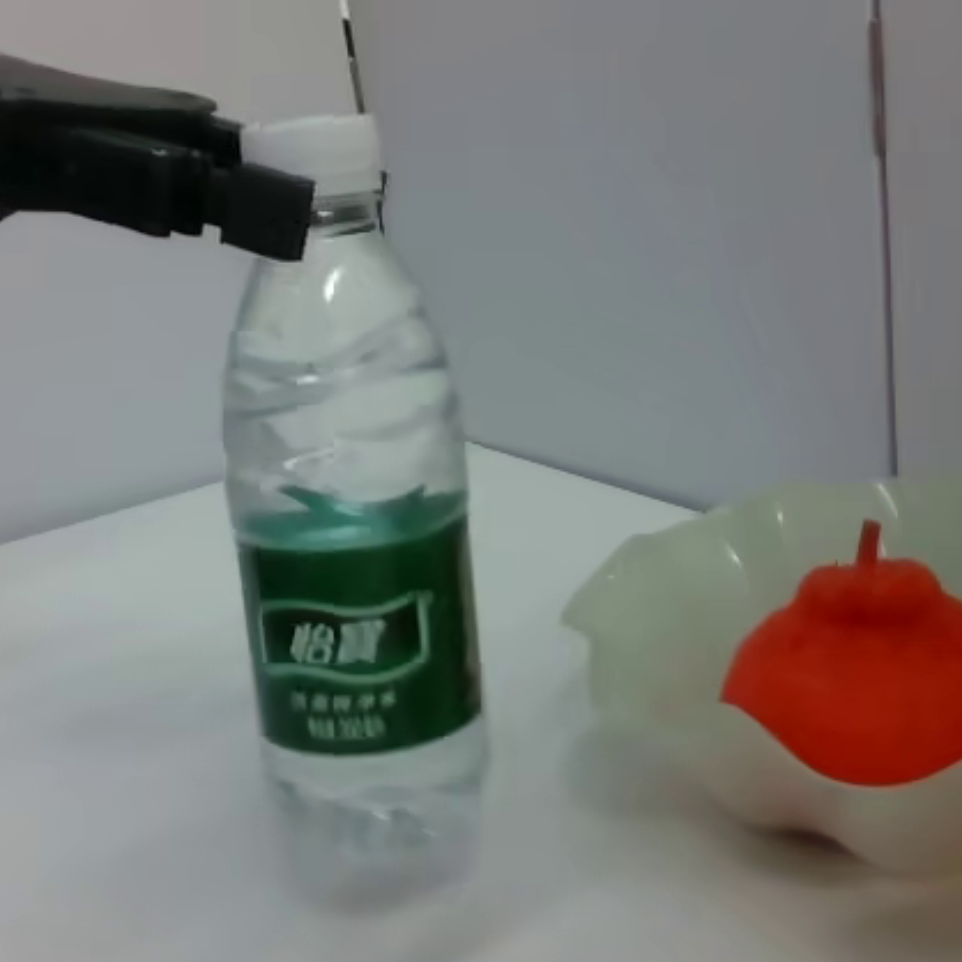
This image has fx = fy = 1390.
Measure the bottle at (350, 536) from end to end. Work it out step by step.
Actual size ≈ 22.0 cm
Edge pixels: (319, 118), (379, 903)
Apparent size = √((379 - 319)² + (903 - 118)²) = 787 px
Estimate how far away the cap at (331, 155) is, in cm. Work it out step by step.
Actual size ≈ 3.1 cm
Edge pixels: (257, 163), (381, 150)
Apparent size = √((381 - 257)² + (163 - 150)²) = 125 px
Distance from the camera = focal length × actual size / apparent size = 1390 × 3.1 / 125 = 34.5 cm
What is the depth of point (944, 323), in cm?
52.3
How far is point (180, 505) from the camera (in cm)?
83.2
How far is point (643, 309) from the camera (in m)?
0.679
